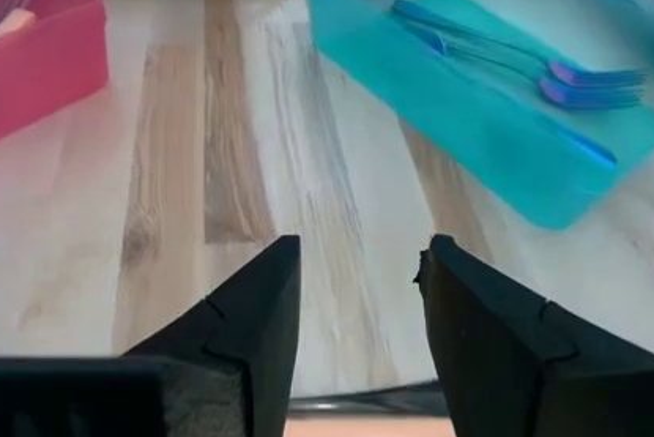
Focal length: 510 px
[INFO] offset to the red tray seen at (40, 60), gripper frame: Left by 17.7 cm; up by 1.0 cm; forward by 21.8 cm
